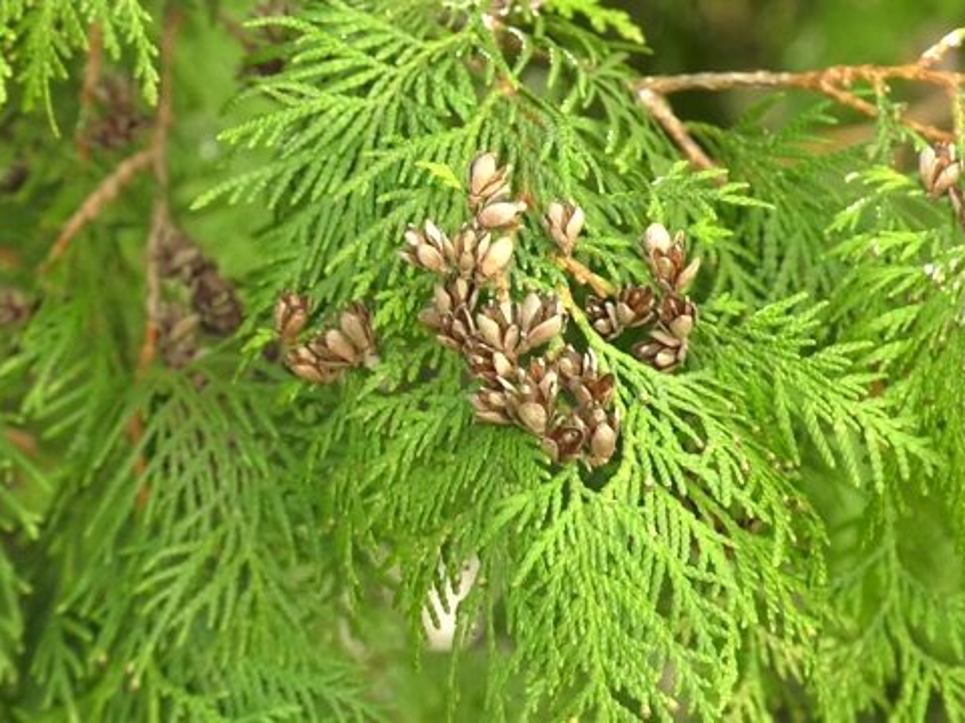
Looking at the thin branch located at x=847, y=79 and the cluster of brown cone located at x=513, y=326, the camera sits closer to the cluster of brown cone.
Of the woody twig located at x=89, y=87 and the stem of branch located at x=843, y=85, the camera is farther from the woody twig.
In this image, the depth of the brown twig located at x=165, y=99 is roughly fifty-one centimetres.
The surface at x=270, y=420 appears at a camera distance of forty-five centimetres.
